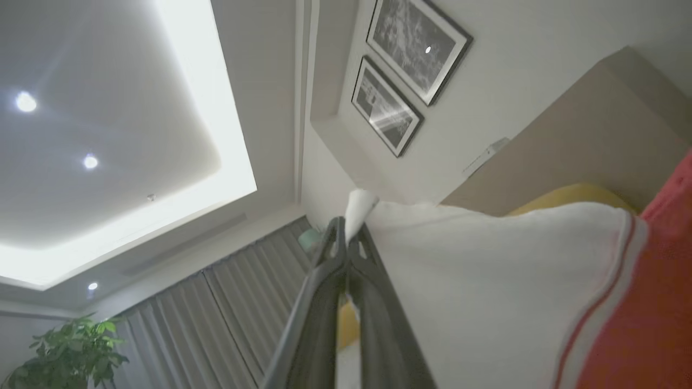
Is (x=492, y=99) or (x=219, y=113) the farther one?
(x=219, y=113)

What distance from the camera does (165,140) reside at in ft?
6.639

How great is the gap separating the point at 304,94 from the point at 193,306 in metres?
2.857

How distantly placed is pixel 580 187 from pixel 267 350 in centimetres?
338.0

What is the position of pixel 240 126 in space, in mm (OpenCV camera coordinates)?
(-866, -659, 2164)

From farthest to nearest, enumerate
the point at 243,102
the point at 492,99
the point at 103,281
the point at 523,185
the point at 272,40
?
the point at 103,281 → the point at 243,102 → the point at 272,40 → the point at 492,99 → the point at 523,185

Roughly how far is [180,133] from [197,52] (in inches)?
27.35

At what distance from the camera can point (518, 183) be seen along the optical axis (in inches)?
39.04

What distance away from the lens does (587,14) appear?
79.8 cm

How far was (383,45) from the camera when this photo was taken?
151.3cm

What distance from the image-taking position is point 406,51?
140.7cm

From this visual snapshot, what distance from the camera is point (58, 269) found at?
2294 mm

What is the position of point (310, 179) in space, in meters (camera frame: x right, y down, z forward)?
(-0.402, -0.296, 2.972)

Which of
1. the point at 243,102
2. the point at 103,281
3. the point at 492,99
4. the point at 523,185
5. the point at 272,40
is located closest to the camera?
the point at 523,185

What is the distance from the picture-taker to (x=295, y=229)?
12.704 feet

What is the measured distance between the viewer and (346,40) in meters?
1.768

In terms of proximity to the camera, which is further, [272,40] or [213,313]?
[213,313]

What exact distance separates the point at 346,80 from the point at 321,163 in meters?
0.767

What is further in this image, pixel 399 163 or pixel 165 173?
pixel 165 173

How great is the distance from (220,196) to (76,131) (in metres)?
1.420

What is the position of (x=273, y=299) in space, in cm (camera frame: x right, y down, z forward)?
(-94.1, 121.3, 340.8)

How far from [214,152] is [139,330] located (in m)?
2.359

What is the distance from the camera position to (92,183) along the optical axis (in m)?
1.957
